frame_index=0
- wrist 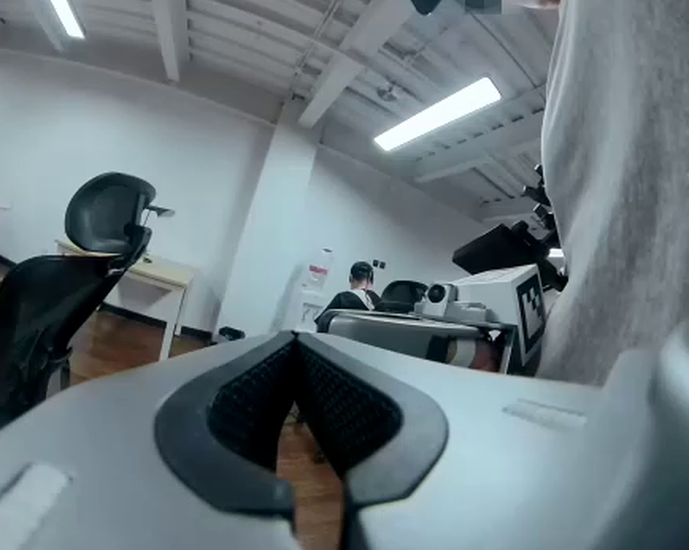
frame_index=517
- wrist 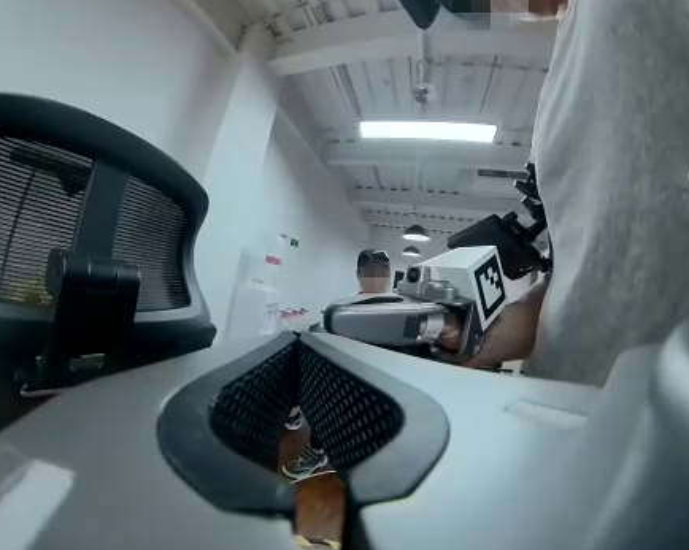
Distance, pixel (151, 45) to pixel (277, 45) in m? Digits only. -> 1.06
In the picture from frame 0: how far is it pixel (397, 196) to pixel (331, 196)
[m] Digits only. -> 1.06
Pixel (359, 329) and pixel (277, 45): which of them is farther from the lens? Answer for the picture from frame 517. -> pixel (277, 45)
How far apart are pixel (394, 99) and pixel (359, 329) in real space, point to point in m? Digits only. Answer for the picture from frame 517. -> 2.72
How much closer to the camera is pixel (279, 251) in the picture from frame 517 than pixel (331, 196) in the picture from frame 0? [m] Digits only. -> 0.83
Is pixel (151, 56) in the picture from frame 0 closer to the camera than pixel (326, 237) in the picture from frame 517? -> yes
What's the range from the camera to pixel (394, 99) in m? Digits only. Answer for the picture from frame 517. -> 2.11
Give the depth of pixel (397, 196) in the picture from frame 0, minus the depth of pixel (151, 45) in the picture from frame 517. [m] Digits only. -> 2.64
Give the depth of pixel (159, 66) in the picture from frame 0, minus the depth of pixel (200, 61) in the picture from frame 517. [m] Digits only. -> 0.44
